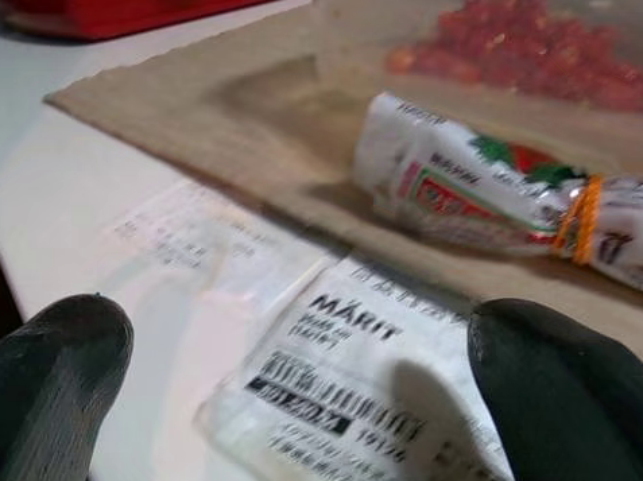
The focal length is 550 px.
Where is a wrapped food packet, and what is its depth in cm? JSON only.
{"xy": [514, 209], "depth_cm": 13.7}
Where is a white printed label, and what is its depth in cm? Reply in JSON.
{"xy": [380, 406], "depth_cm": 12.2}
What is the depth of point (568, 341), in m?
0.077
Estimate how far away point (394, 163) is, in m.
0.155
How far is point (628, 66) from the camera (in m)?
0.179
